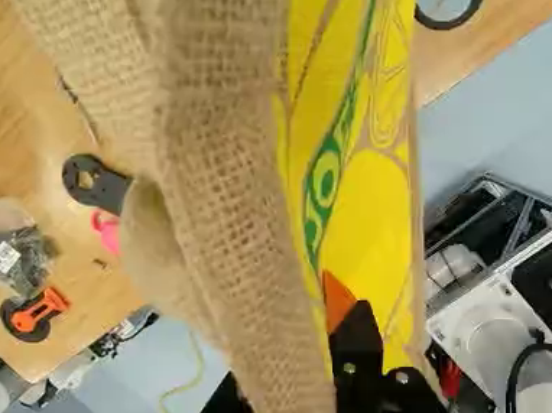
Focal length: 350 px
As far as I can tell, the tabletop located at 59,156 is 0.551 m from the camera.
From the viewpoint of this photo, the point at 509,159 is 1.037 m away.
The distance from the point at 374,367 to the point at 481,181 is 1.109 m.
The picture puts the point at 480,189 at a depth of 1.024 m.
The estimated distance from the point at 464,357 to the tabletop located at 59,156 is 0.786 m.
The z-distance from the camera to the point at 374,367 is 0.125 m.
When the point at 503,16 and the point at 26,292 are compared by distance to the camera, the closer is the point at 503,16.
